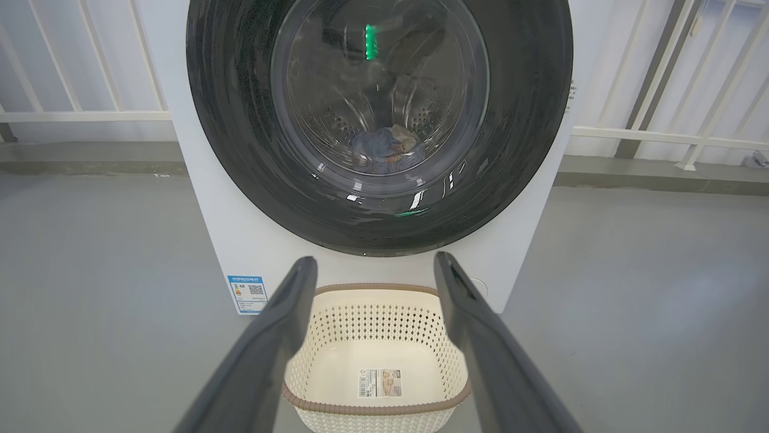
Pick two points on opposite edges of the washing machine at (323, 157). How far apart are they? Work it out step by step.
True span ≈ 56.6 cm
Opposite edges: (184, 157), (561, 157)
Span in pixels = 561 - 184 = 377 px
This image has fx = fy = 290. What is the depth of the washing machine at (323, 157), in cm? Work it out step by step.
Depth = focal length × true span / span in pixels = 290 × 56.6 / 377 = 43.5 cm
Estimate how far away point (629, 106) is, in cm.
126.2
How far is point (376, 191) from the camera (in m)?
0.477
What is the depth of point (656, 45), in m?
1.131
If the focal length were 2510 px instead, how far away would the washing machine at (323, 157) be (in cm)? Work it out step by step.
Depth = focal length × true span / span in pixels = 2510 × 56.6 / 377 = 376.8 cm
